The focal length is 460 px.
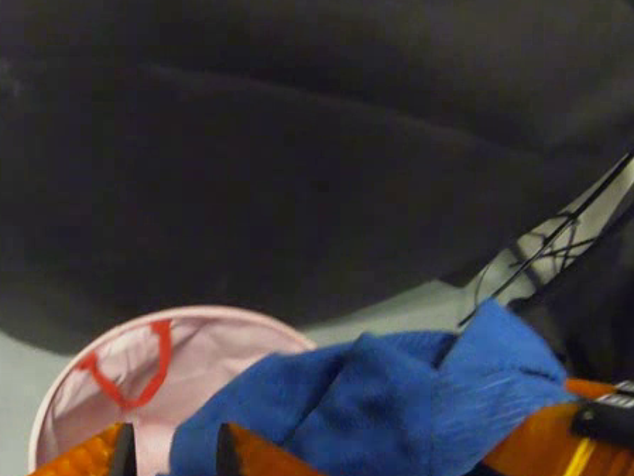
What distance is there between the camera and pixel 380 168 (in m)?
0.588

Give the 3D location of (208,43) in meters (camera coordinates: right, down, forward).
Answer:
(-0.103, -0.238, 0.433)

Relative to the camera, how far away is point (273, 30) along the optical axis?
17.51 inches

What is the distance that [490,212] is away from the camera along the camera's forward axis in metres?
0.651

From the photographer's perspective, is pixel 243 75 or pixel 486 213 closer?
pixel 243 75

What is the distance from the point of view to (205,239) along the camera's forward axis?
25.00 inches

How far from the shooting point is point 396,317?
1034 millimetres

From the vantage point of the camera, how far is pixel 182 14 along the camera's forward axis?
396mm

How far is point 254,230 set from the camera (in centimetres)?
63.4

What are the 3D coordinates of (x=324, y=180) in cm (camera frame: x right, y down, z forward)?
(1.1, -8.5, 58.9)

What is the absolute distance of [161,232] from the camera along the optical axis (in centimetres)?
61.0

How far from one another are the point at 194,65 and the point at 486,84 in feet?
1.192

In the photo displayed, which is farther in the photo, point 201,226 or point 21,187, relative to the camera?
point 201,226

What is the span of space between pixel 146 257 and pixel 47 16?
1.359 ft

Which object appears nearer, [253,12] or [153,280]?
[253,12]

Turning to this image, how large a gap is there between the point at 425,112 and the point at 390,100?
0.162ft

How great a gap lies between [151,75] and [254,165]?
188mm
